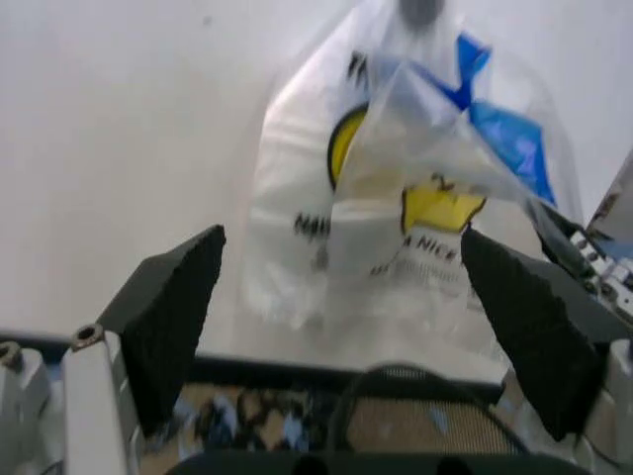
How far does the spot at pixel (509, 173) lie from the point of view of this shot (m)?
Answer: 0.289 m
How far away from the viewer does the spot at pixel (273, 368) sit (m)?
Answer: 0.597 m
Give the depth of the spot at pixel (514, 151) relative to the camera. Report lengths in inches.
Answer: 11.5 in
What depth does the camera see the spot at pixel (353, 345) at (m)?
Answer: 0.624 m
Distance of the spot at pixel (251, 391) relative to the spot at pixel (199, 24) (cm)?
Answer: 45.5 cm
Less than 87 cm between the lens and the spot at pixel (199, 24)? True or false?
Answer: true
